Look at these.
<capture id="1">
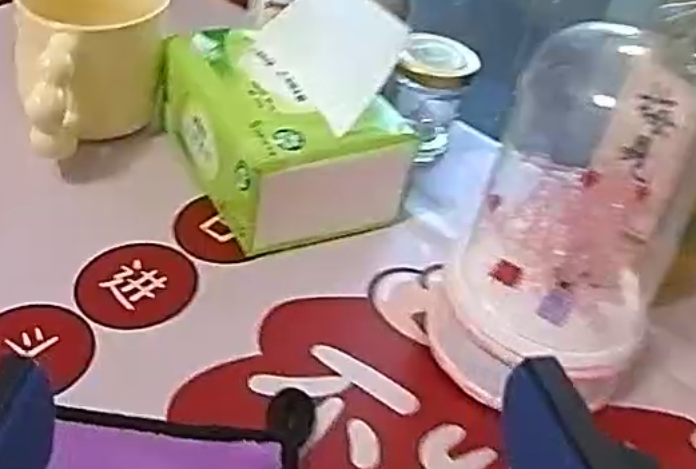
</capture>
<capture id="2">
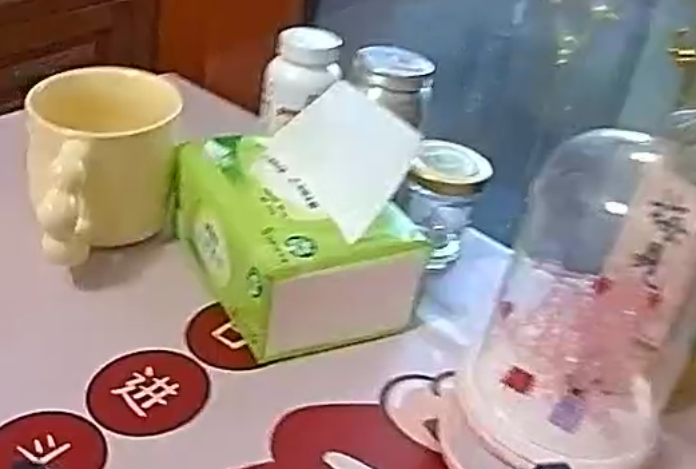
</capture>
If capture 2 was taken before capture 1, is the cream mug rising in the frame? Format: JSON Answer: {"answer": "yes"}
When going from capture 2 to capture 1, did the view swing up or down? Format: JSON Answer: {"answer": "down"}
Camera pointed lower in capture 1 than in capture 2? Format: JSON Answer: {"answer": "yes"}
